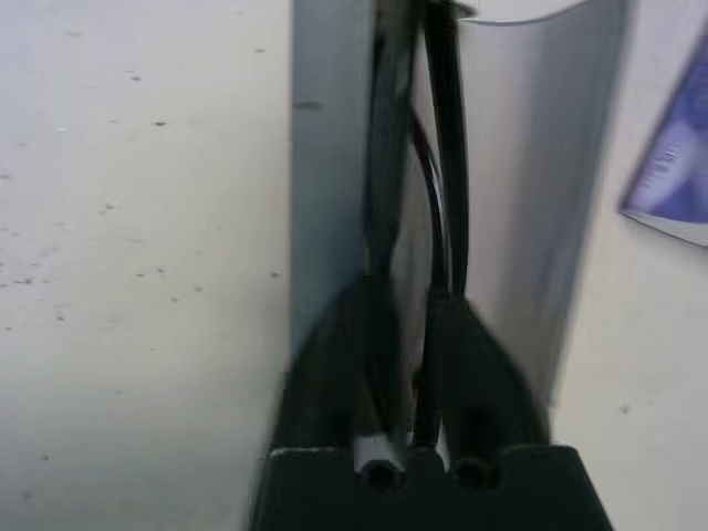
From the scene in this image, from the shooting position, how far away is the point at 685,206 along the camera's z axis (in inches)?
6.15

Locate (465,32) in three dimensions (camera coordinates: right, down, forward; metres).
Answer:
(0.040, -0.080, 0.149)

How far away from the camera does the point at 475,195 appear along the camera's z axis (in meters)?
0.17

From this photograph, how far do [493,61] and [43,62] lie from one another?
0.14 m

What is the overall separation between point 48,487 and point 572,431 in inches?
9.31

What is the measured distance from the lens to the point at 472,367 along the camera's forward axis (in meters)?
0.09

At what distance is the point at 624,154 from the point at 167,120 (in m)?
0.18

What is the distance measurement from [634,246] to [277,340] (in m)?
0.16

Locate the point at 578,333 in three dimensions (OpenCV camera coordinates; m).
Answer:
(0.107, 0.032, 0.202)

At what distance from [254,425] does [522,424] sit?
0.420 ft

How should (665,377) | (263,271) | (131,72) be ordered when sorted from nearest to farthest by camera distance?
(131,72) → (263,271) → (665,377)

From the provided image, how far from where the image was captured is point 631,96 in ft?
0.56

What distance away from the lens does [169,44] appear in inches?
5.09

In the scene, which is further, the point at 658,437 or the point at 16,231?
the point at 658,437

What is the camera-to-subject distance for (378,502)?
55 millimetres

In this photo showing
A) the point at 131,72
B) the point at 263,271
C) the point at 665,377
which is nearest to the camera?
the point at 131,72

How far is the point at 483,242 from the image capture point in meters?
0.18

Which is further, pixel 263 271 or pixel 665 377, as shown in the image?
pixel 665 377

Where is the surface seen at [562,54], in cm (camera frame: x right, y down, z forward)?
(7.9, -7.8, 16.0)

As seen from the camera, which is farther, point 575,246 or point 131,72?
point 575,246

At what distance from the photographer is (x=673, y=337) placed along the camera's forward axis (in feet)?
0.72

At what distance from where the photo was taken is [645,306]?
207 millimetres

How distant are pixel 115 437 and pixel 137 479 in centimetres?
2.2
